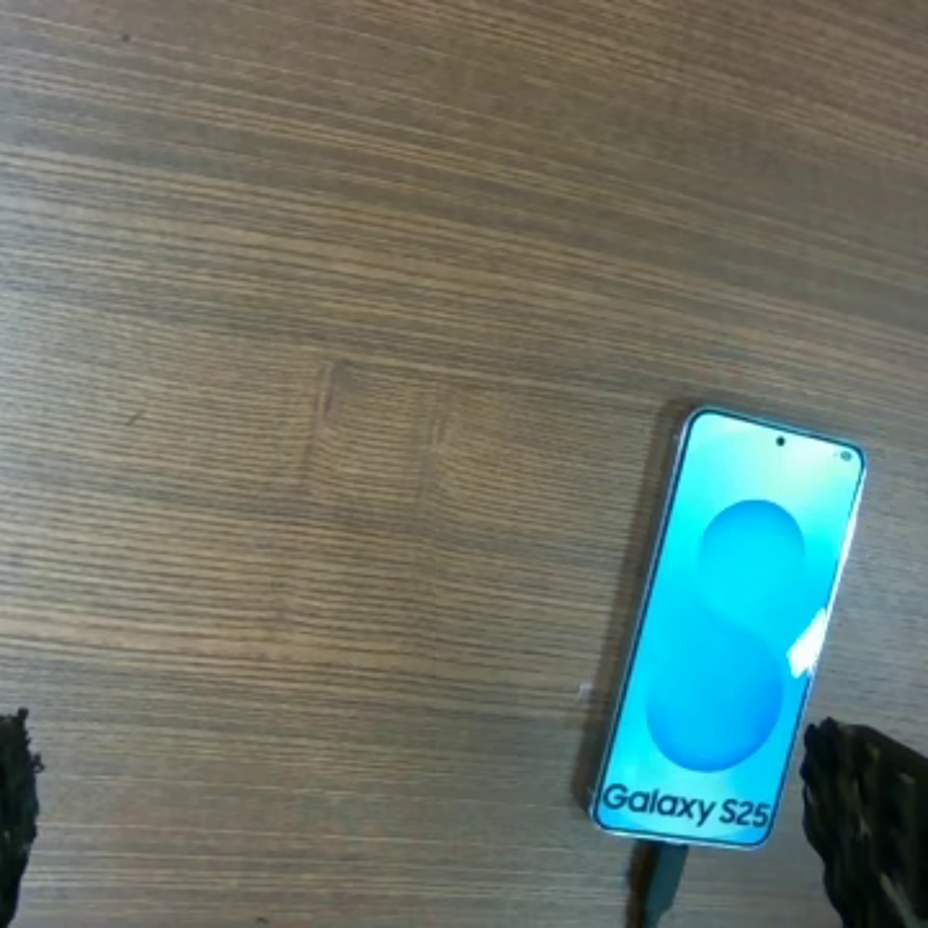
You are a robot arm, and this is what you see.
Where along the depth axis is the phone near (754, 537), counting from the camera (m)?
The camera is 0.281 meters from the phone near (754, 537).
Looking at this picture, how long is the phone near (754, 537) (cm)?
Maybe 14.5 centimeters.
